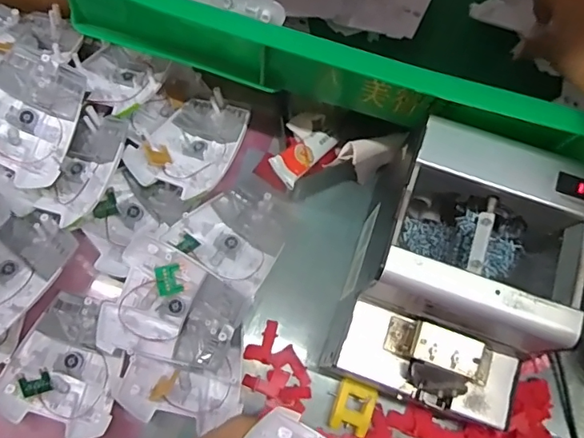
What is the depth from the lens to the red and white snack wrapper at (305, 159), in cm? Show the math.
Edge pixels: (334, 137), (285, 186)
True size across the view: about 6.0 cm
Apparent size = sqrt((334 - 285)^2 + (186 - 137)^2) = 69 px
Focal length: about 490 px
Depth = focal length * true size / apparent size = 490 * 6.0 / 69 = 42.6 cm
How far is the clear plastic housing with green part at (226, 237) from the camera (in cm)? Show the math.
Edge pixels: (173, 224), (261, 284)
True size across the view: about 9.6 cm
Apparent size = sqrt((261 - 173)^2 + (284 - 224)^2) = 107 px
Depth = focal length * true size / apparent size = 490 * 9.6 / 107 = 44.0 cm
